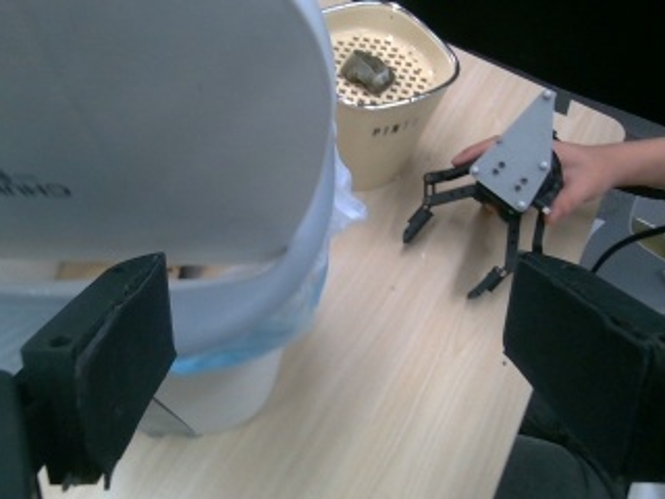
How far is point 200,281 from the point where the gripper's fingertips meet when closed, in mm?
56

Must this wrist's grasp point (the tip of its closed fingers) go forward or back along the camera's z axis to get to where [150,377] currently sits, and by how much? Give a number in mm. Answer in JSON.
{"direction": "back", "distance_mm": 29}

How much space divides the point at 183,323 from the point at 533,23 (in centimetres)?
162.0

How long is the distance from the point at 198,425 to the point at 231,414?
25 mm

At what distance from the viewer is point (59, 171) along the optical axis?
10.8 cm

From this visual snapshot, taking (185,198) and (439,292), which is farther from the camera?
(439,292)

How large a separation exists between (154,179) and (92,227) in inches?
1.19

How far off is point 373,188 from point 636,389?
439mm

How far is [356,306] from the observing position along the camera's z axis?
1.404 feet

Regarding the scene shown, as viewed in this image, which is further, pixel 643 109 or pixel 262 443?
pixel 643 109

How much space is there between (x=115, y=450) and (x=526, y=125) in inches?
14.26

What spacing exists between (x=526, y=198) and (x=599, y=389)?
0.306 m

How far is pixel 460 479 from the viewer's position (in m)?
0.365

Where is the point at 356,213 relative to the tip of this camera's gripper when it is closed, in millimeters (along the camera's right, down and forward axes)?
(10, -24, 93)

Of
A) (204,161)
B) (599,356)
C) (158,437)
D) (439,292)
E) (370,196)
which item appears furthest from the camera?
(370,196)

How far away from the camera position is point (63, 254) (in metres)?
0.142

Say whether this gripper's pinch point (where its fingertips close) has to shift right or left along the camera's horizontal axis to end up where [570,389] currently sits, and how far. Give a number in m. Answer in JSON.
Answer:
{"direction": "right", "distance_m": 0.042}

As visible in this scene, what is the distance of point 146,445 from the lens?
0.339m

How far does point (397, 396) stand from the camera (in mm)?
392

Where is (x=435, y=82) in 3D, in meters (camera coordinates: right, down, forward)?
(0.098, -0.161, 0.443)

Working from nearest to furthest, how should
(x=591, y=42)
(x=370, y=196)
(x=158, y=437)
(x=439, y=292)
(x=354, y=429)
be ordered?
(x=158, y=437) < (x=354, y=429) < (x=439, y=292) < (x=370, y=196) < (x=591, y=42)

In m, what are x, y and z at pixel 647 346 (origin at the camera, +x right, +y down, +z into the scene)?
(0.045, 0.014, 0.068)

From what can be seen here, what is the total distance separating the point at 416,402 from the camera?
0.391 m

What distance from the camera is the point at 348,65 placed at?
43.2 cm

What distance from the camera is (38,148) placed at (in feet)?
0.329

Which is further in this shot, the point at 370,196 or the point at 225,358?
the point at 370,196

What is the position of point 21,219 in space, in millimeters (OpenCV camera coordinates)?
(-89, -9, 122)
